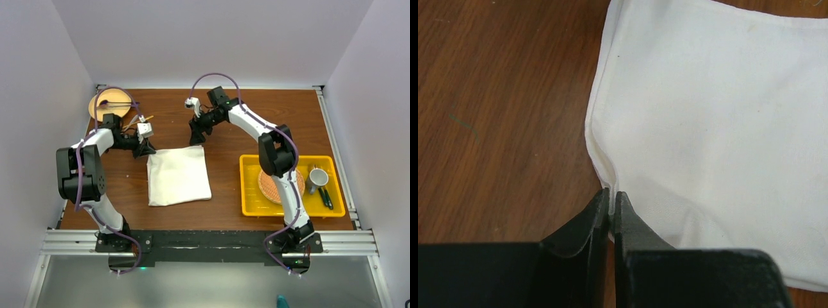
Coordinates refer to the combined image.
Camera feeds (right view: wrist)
Operator: If you measured straight from the napkin at column 706, row 128 to the surface at column 583, row 44 with a ruler, what would you get?
Robot: Somewhere around 13.4 cm.
Operator: Using depth, how far is the surface at column 619, row 70 from the surface at column 523, row 86?
Robot: About 8.4 cm.
Operator: Camera distance of the napkin at column 706, row 128?
Robot: I'd say 21.7 cm.
Operator: what is distance of the surface at column 532, row 218 to the camera
Robot: About 19.5 cm.
Operator: I'd like the distance from the camera to the surface at column 619, row 70.
Robot: Estimated at 22.3 cm.
Operator: How far is the surface at column 671, row 190 to the surface at column 594, row 213?
Robot: Looks like 11.0 cm.
Operator: Need the closer of the surface at column 583, row 44 and the surface at column 594, row 213 to the camera.
Robot: The surface at column 594, row 213 is closer to the camera.
